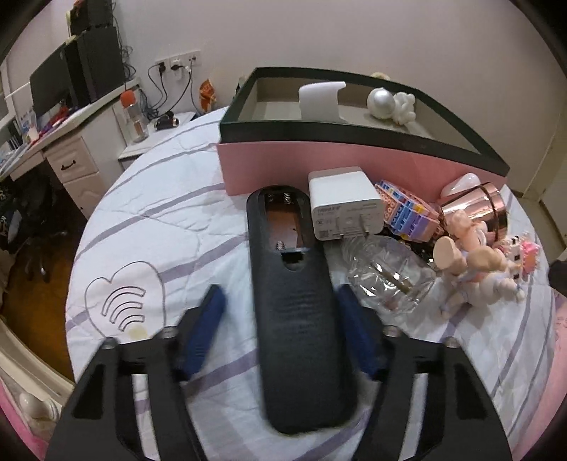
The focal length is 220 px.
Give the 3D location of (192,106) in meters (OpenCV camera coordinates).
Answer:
(-0.454, -0.673, 0.958)

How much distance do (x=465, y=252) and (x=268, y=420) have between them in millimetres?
123

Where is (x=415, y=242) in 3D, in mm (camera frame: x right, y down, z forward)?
(88, 6, 120)

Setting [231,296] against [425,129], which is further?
[425,129]

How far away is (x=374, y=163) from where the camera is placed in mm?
137

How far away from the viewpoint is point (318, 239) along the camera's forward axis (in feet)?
0.39

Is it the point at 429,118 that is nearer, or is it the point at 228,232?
the point at 228,232

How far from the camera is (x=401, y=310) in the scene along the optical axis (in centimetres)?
10.2

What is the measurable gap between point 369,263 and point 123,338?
0.14 metres

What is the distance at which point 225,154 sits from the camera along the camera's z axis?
13.5 centimetres

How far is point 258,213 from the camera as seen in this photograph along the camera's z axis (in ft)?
0.43

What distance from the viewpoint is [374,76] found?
0.69 metres

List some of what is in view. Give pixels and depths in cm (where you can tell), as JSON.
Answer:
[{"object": "black remote", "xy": [295, 316], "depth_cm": 9.4}, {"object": "pink box", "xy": [318, 167], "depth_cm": 14.2}, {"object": "bed", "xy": [159, 227], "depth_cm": 14.0}, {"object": "clear plastic bottle", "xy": [386, 280]}, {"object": "white charger", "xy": [345, 204], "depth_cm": 10.5}]

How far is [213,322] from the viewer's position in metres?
0.09

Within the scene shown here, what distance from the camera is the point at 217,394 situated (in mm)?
79

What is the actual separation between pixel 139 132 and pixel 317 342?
108.6cm

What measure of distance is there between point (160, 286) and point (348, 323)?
10.4 cm

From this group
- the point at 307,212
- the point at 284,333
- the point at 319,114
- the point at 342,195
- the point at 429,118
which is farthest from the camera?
the point at 429,118
